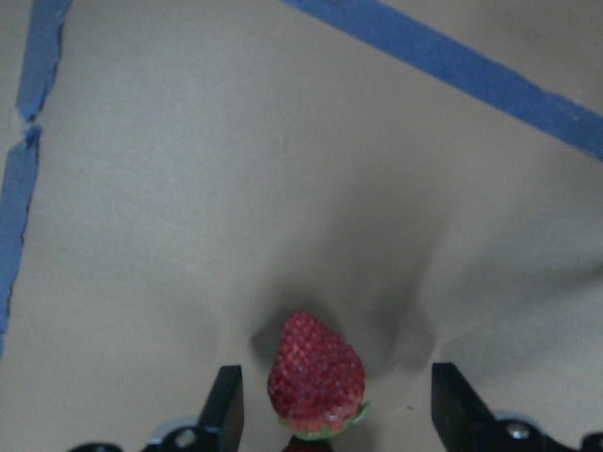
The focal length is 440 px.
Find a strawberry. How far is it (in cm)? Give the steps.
Pixel: (317, 374)
Edges: (282, 330), (344, 427)
Apparent size = sqrt((344 - 282)^2 + (427 - 330)^2) = 115 px
True size ≈ 3.4 cm
Distance from the camera = focal length * true size / apparent size = 440 * 3.4 / 115 = 13.0 cm
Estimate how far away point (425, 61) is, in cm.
11.5
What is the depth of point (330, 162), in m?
0.128
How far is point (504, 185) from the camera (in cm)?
12.6
